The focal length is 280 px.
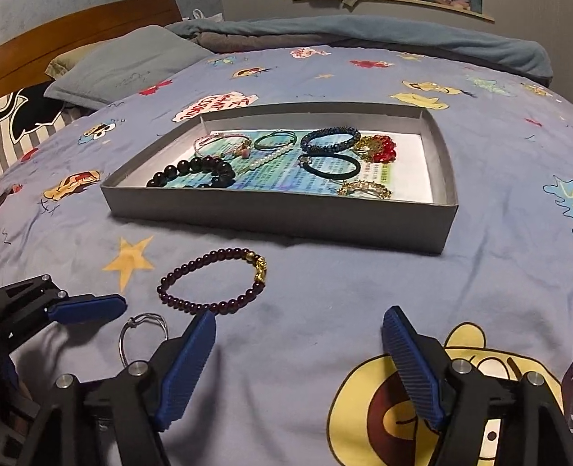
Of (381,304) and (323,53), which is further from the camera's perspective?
(323,53)

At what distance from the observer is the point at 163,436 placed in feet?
0.34

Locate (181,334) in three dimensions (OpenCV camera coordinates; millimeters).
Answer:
(-62, 59, 147)

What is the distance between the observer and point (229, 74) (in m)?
0.72

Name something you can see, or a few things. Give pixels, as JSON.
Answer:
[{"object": "dark-red bead bracelet", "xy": [213, 281]}, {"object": "wooden headboard", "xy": [53, 37]}]

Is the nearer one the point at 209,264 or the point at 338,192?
the point at 209,264

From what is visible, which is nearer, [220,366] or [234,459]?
[234,459]

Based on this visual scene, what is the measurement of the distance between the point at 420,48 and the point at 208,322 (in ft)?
3.99

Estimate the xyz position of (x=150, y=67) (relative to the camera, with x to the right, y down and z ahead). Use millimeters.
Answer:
(-516, -625, 820)

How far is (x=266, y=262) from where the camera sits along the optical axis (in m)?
0.17

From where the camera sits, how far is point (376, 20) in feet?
2.88

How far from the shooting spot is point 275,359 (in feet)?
0.41

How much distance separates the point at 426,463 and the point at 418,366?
60mm

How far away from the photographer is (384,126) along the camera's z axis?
28.4 cm

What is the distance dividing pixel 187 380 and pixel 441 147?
222mm

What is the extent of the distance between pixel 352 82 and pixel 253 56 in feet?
1.97

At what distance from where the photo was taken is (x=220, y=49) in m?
1.10

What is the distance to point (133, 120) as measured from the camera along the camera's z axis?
50.7cm
